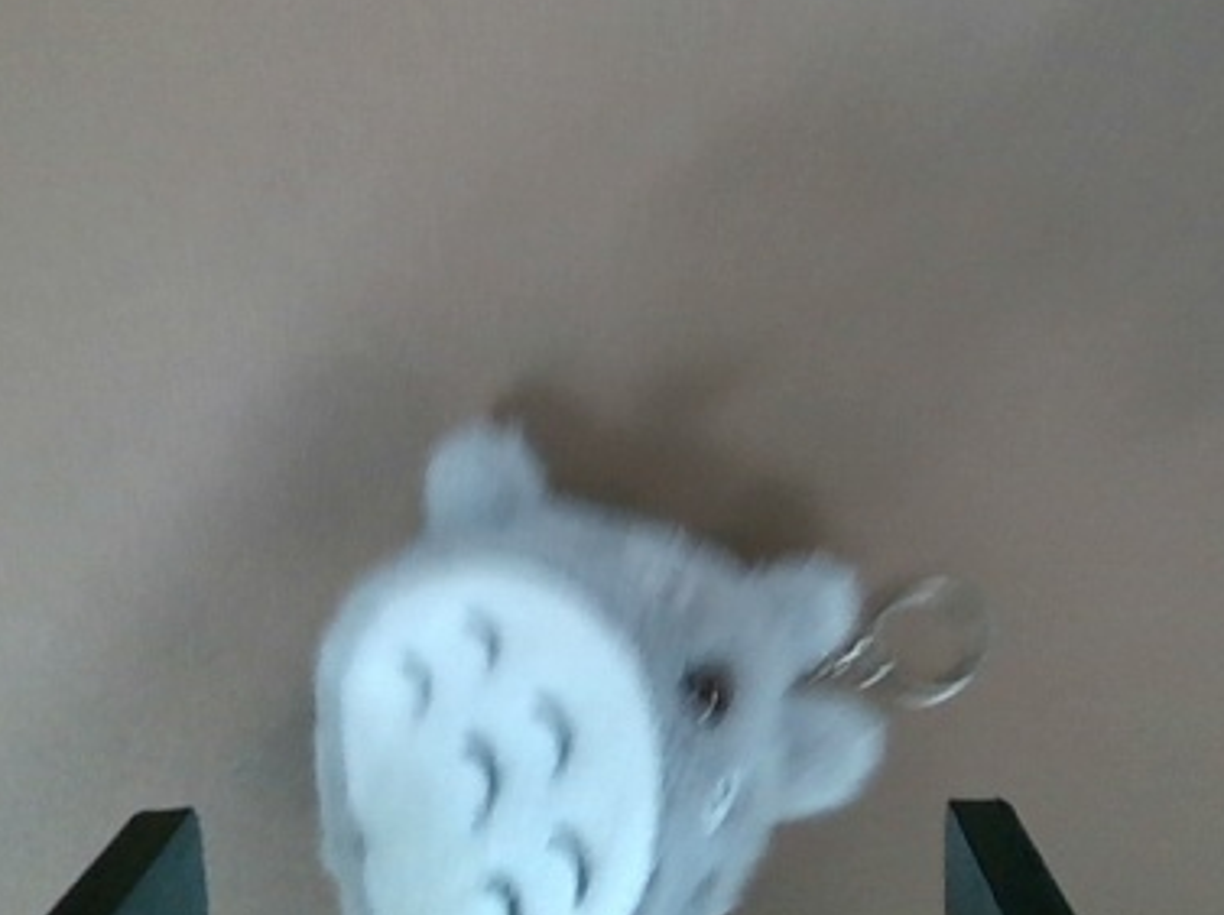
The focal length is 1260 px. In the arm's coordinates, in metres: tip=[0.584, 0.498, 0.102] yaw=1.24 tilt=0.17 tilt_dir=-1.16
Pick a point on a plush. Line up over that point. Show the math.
Plush: at (576, 712)
Spot straight below the gripper: (610, 716)
Gap right in the image ~ -0.005 m
Gap up in the image ~ -0.001 m
Image right, in the arm's axes = (cos(yaw), sin(yaw)) = (cos(1.24), sin(1.24)) = (0.325, 0.946)
Image up, in the arm's axes = (-sin(yaw), cos(yaw)) = (-0.946, 0.325)
Move = gap right * image right + gap up * image up = -0.005 * (0.325, 0.946) + (-0.001) * (-0.946, 0.325) = (-0.001, -0.005) m
Goal = tip + move = (0.584, 0.498) + (-0.001, -0.005) = (0.583, 0.493) m
Distance to move = sqrt((-0.001)**2 + (-0.005)**2) = 0.005 m
Already lined up (within 0.02 m)? 0.005 < 0.02, so yes
